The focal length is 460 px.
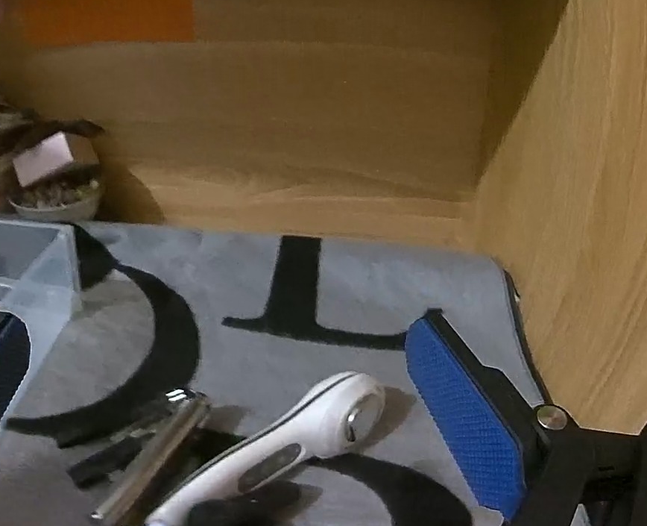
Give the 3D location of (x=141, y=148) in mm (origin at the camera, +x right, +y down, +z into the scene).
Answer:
(-202, -127, 475)

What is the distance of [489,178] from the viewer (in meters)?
0.454

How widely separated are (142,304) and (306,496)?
0.698 ft

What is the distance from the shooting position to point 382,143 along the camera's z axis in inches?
18.88

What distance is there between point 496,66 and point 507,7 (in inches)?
2.51

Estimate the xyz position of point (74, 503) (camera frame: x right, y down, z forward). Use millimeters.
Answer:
(-122, 136, 197)

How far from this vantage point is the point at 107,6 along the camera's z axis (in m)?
0.394

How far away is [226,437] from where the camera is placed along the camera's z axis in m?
0.261

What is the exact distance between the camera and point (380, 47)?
0.429m

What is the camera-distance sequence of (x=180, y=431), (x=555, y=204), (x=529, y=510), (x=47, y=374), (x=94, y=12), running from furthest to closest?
1. (x=94, y=12)
2. (x=555, y=204)
3. (x=47, y=374)
4. (x=180, y=431)
5. (x=529, y=510)

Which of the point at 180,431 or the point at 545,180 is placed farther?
the point at 545,180

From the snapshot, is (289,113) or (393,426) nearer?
(393,426)

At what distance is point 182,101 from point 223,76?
5.4 centimetres

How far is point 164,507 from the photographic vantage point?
0.188 metres

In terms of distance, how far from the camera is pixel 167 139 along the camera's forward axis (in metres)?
0.472

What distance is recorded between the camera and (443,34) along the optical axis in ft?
1.381

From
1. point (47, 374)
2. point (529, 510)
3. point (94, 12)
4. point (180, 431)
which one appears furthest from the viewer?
point (94, 12)

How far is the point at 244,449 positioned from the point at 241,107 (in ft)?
1.159

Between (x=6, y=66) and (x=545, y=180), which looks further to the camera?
(x=6, y=66)

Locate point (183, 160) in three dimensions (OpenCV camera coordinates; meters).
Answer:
(-0.154, -0.113, 0.484)

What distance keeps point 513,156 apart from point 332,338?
229 mm

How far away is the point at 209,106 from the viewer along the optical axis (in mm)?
457

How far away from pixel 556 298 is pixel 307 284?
0.213 m
